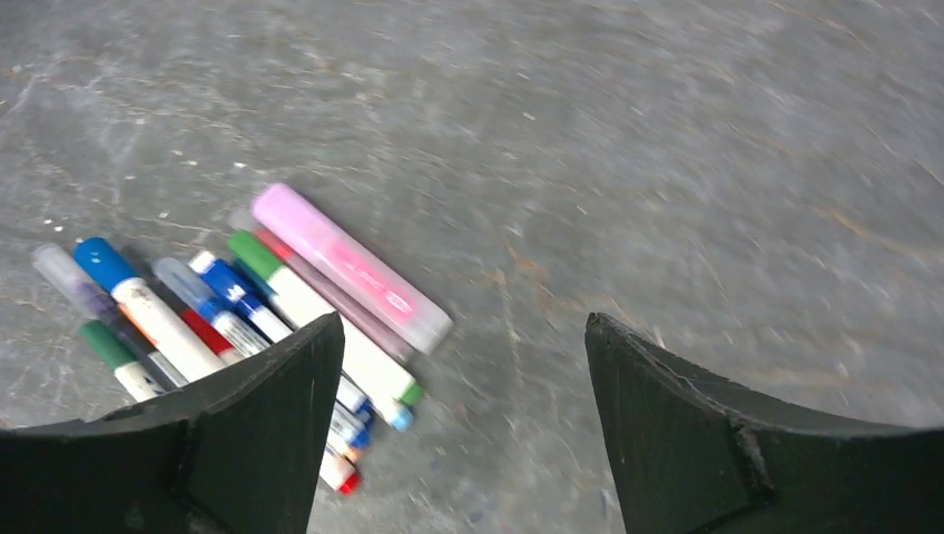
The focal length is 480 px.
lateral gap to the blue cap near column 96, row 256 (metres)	left 0.181
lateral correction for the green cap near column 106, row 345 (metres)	left 0.179
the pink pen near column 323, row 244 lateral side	left
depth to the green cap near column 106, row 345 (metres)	0.237
